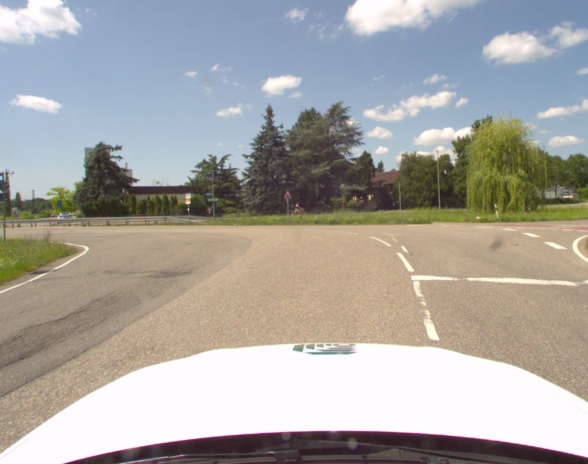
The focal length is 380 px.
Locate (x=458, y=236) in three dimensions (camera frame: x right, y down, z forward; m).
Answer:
(6.15, 0.16, 13.99)

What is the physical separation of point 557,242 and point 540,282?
6.33m

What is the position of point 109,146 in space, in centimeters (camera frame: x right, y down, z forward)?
(-2444, -1141, 5228)

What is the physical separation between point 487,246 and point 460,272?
4600 millimetres

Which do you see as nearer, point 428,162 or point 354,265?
point 354,265

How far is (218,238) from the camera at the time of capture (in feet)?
55.4

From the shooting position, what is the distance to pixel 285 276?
776 centimetres

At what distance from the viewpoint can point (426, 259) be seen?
9224mm

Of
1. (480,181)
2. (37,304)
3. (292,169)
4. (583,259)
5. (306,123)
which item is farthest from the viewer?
(306,123)

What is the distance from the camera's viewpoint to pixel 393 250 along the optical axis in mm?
10910

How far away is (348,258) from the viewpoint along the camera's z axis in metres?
9.65

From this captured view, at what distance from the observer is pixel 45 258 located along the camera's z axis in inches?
470

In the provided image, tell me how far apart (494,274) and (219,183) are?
2510 inches

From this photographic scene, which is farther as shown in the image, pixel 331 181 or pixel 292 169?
pixel 331 181

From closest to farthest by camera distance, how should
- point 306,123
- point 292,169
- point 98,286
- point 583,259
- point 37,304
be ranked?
point 37,304 → point 98,286 → point 583,259 → point 292,169 → point 306,123

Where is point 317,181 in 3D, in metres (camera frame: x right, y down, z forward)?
(3.64, -7.51, 56.71)

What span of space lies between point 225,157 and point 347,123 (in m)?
24.2

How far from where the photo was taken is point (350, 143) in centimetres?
5902

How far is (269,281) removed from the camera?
731cm

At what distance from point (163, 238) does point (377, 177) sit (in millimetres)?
59737

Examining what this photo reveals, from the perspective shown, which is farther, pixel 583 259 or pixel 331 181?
pixel 331 181

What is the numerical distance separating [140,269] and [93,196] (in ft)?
144

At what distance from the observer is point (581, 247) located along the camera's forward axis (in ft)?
34.1
